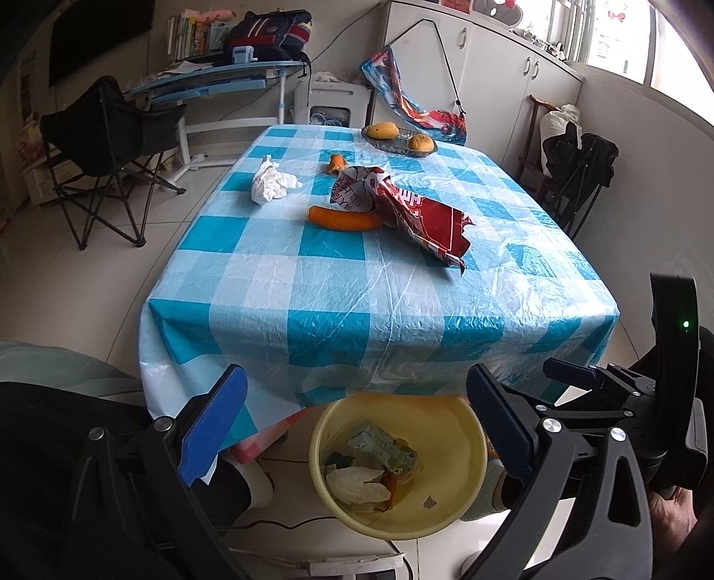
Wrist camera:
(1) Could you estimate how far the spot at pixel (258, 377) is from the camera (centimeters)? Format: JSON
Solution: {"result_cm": 21.6}
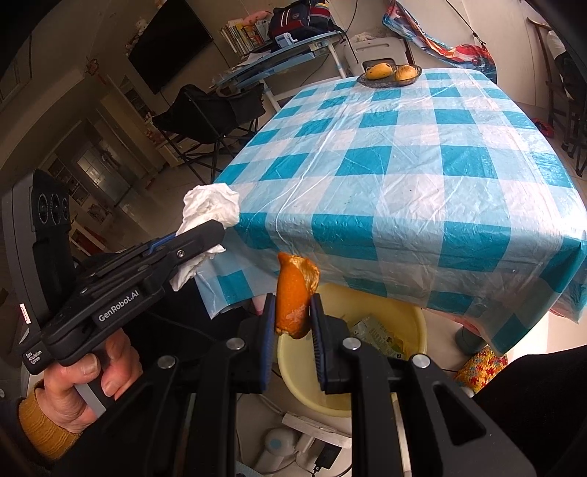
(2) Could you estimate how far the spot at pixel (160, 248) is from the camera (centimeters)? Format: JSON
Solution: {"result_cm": 12.0}
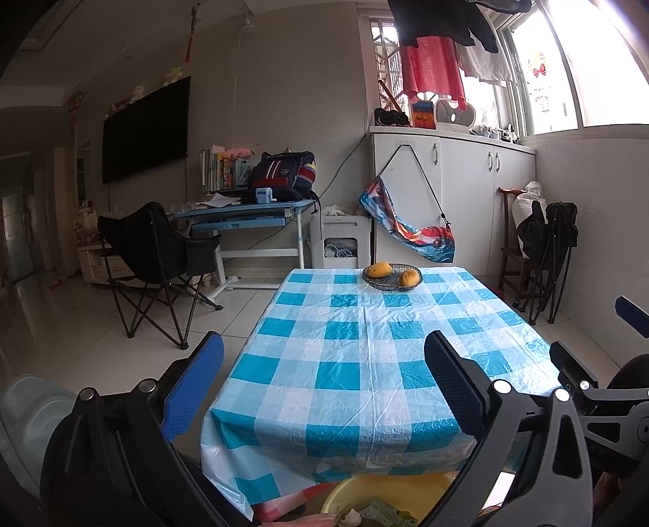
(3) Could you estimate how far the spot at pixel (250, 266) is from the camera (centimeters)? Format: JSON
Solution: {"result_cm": 180.1}
